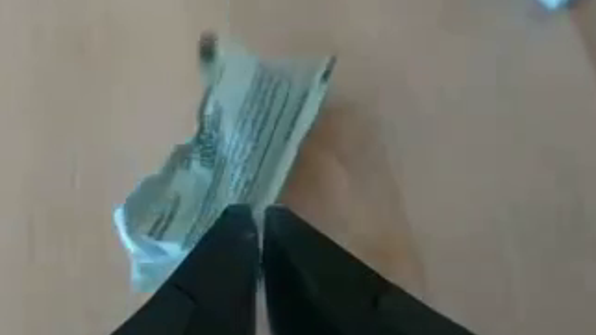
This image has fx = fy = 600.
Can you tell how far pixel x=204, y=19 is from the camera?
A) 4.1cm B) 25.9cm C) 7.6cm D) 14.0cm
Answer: D
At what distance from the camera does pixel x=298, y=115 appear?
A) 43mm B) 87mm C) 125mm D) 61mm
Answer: C
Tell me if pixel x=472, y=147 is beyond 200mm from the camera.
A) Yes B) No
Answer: B
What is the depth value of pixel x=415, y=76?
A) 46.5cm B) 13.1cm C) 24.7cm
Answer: B
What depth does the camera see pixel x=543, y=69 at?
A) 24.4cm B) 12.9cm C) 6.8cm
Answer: B
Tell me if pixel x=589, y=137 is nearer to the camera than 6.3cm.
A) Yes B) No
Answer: B
